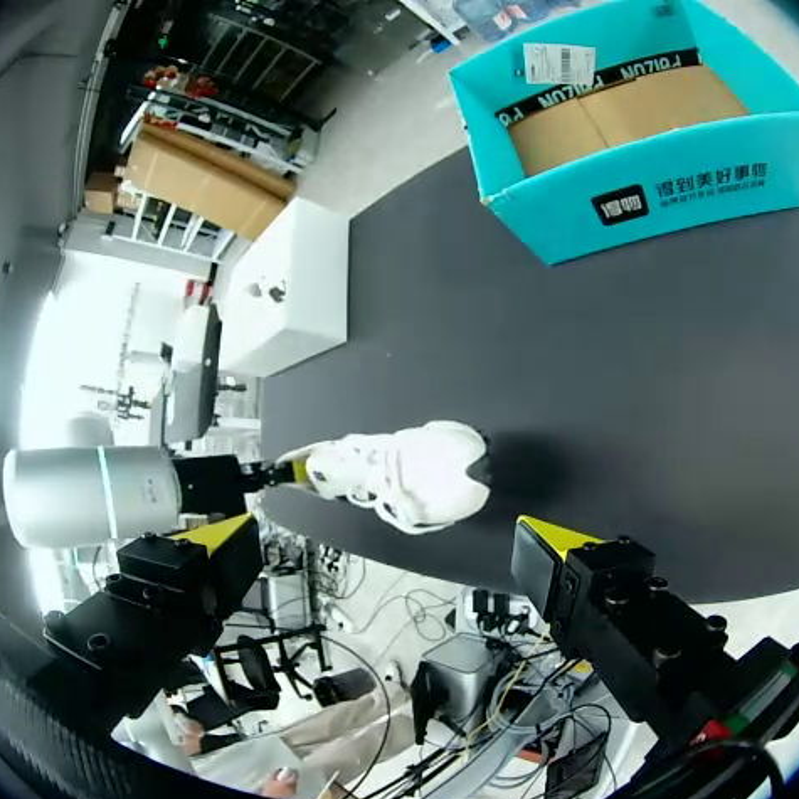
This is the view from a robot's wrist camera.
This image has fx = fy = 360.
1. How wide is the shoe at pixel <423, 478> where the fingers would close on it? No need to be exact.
About 9 cm
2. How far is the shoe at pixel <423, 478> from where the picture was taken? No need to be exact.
About 32 cm
